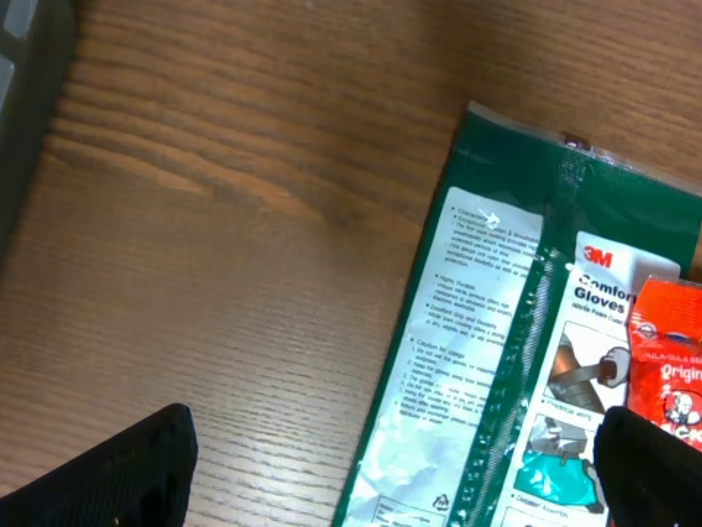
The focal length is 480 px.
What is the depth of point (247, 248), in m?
0.245
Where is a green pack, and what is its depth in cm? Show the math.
Position in the image: (556, 221)
Endpoints: (401, 313), (623, 388)
Span in pixels = √((623 − 401)² + (388 − 313)²) = 234 px
True span ≈ 11.5 cm
Distance = focal length × true span ÷ span in pixels = 480 × 11.5 ÷ 234 = 23.6 cm
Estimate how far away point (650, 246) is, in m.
0.249
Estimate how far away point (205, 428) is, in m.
0.240
